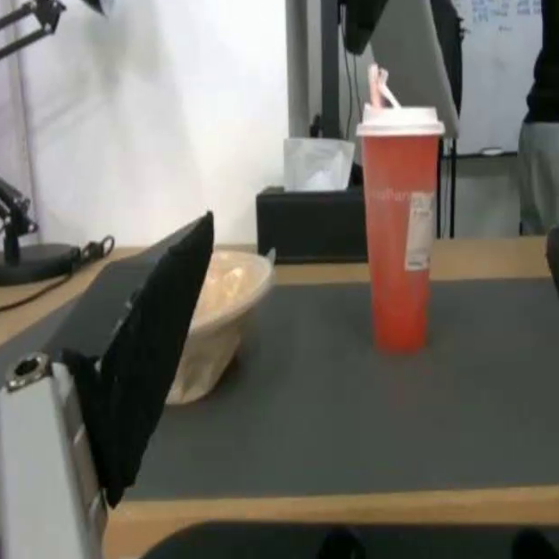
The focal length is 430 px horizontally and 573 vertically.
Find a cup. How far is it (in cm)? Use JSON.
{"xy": [399, 222], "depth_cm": 42.7}
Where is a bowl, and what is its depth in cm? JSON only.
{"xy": [226, 310], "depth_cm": 35.4}
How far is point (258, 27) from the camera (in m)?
0.880
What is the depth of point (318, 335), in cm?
50.4
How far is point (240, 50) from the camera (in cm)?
88.4
